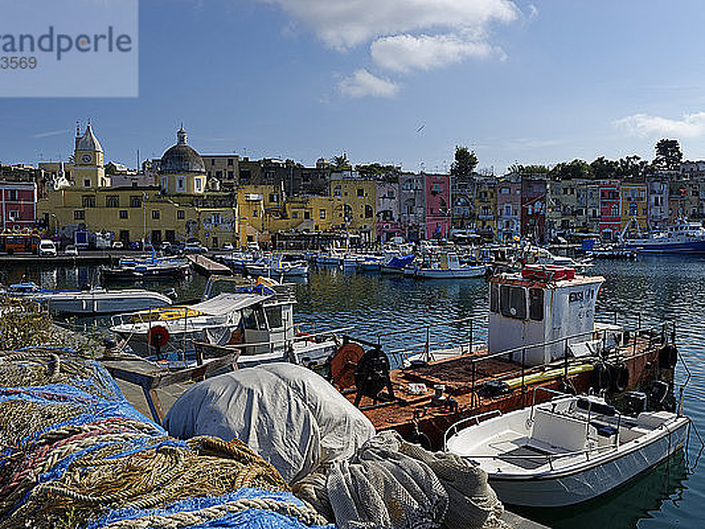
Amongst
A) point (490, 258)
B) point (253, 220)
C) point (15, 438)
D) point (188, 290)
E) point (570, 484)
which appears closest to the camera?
point (15, 438)

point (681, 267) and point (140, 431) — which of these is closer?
point (140, 431)

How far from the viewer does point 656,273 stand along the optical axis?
180ft

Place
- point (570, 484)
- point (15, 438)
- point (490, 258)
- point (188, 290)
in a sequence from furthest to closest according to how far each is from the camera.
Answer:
point (490, 258)
point (188, 290)
point (570, 484)
point (15, 438)

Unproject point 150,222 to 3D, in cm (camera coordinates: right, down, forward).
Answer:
(-2240, -461, 6925)

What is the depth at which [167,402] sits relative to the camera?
442 inches

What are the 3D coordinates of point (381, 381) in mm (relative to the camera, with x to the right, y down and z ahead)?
(541, 2186, 11792)

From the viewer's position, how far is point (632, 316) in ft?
105

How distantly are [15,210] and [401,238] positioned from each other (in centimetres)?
4441

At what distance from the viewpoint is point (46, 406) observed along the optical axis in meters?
5.37

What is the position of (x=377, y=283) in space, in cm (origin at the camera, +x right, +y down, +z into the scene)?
(190, 146, 4794)

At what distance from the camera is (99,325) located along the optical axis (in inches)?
1145

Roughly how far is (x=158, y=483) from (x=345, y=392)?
8.57 metres

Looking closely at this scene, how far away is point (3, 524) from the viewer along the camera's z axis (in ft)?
12.7

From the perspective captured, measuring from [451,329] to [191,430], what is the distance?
2372 cm

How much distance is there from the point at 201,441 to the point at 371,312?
2903 centimetres

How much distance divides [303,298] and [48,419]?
112 feet

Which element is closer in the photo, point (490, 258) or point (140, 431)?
point (140, 431)

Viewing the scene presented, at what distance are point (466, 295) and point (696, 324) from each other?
15084mm

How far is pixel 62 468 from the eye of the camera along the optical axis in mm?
4296

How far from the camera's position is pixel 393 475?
190 inches

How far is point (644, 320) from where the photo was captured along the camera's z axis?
3121cm

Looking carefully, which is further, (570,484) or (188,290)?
(188,290)
